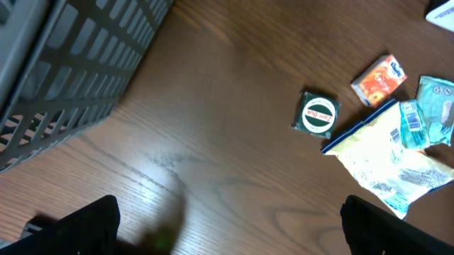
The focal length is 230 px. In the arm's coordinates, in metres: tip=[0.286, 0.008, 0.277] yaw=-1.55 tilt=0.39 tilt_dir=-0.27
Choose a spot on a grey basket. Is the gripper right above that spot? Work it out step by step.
Grey basket: pixel (93, 38)
Going straight down, the gripper lands at: (208, 133)
Gap right in the picture ≈ -0.089 m
Gap up in the picture ≈ 0.093 m
Picture right, in the arm's axes = (cos(yaw), sin(yaw)) = (cos(-1.55), sin(-1.55)) = (0.021, -1.000)
Picture up, in the arm's axes = (-sin(yaw), cos(yaw)) = (1.000, 0.021)
Move = gap right * picture right + gap up * picture up = -0.089 * (0.021, -1.000) + 0.093 * (1.000, 0.021) = (0.091, 0.091) m
New position = tip + move = (0.286, 0.008) + (0.091, 0.091) = (0.377, 0.099) m
Distance to move = sqrt(0.091^2 + 0.091^2) = 0.129 m
Lined up (within 0.02 m)? 0.129 >= 0.02, so no
